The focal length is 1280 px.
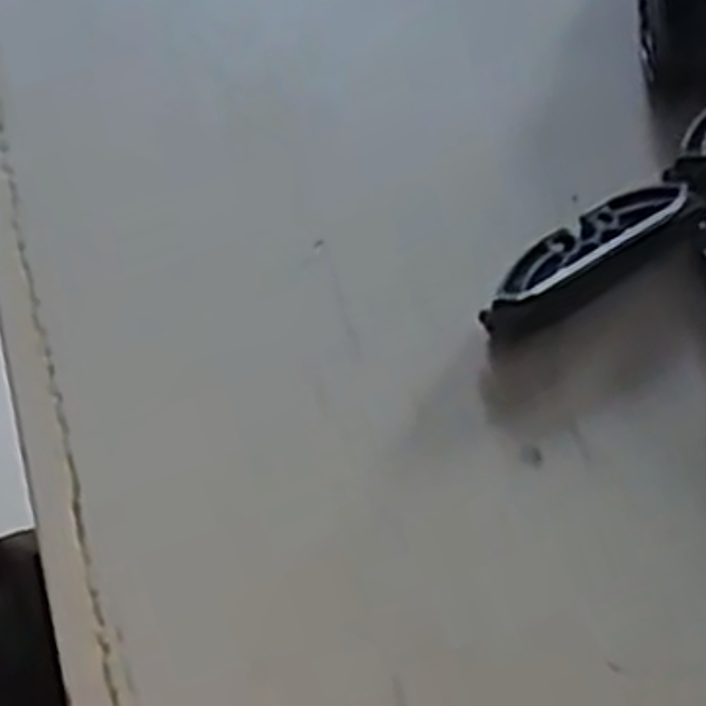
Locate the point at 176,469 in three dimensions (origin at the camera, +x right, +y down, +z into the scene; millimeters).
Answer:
(-48, 32, 343)

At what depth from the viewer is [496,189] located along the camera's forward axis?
0.400 meters

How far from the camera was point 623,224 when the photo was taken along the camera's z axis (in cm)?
37.8

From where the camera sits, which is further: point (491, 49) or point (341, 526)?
point (491, 49)

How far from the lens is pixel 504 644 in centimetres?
32.7

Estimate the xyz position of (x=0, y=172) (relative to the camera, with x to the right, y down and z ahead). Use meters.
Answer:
(-0.107, -0.055, 0.386)

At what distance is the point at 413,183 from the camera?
40.1 centimetres

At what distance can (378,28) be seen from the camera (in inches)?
17.32

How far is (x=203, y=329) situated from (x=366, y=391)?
0.166ft

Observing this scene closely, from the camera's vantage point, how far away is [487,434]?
0.357 m

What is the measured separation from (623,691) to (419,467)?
79 millimetres

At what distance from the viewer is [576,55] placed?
431 mm

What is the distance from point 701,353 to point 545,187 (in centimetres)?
7.1

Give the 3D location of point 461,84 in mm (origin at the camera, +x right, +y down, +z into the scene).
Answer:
(36, -89, 427)

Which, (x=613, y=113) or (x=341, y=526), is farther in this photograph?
(x=613, y=113)

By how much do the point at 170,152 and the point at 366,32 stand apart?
87mm

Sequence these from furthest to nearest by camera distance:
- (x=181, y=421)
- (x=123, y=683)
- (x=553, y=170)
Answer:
1. (x=553, y=170)
2. (x=181, y=421)
3. (x=123, y=683)

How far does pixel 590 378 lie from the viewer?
36.9 centimetres

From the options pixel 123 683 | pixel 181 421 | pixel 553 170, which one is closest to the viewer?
pixel 123 683

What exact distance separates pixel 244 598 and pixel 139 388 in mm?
69

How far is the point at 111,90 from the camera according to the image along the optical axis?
1.337 ft

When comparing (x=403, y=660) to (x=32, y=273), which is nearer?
(x=403, y=660)

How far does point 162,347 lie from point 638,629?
151 millimetres
